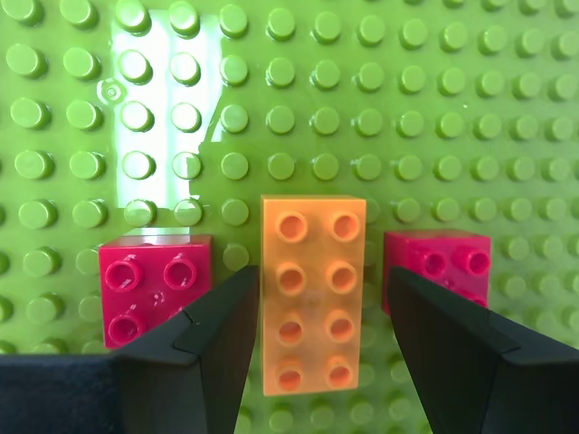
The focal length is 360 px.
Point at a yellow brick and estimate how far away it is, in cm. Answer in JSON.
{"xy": [313, 294], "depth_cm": 11.3}
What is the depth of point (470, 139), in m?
0.138
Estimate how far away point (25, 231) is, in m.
0.120
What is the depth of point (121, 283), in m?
0.106
